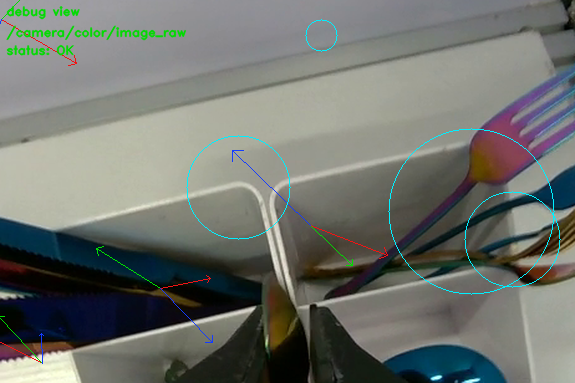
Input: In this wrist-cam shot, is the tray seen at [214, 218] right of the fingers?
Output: no
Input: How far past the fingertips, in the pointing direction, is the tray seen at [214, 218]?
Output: 7.1 centimetres
